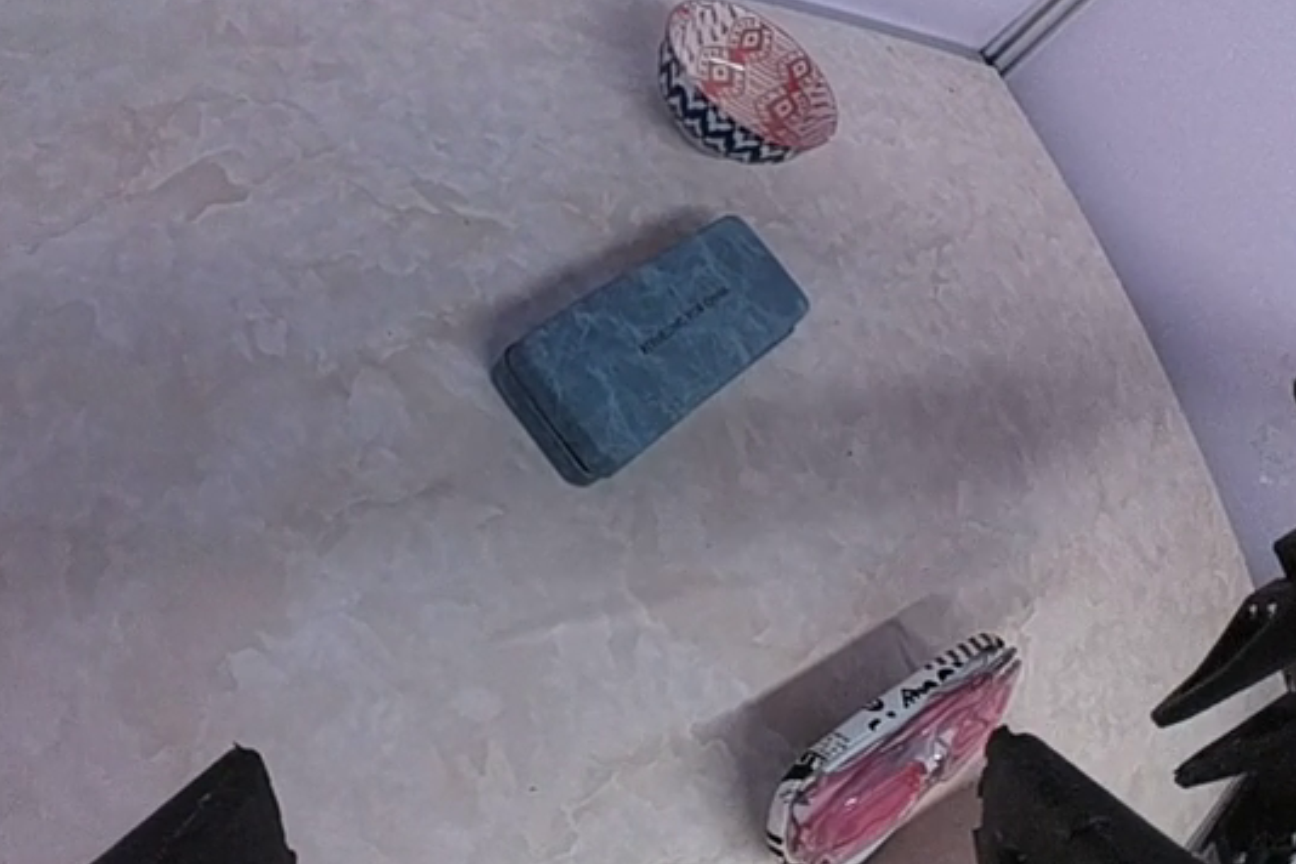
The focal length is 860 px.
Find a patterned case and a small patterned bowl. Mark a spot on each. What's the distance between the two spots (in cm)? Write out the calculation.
Patterned case: pixel (615, 367), depth ≈ 35.4 cm
Small patterned bowl: pixel (777, 88), depth ≈ 51.8 cm
Gap across the image ≈ 20.6 cm
Depth gap = 51.8 - 35.4 = 16.4 cm
Straight-line distance = √(gap across the image² + depth gap²) = √(20.6² + 16.4²) = 26.3 cm
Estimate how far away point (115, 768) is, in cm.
22.6
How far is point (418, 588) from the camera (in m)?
0.307
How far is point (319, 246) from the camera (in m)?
0.352
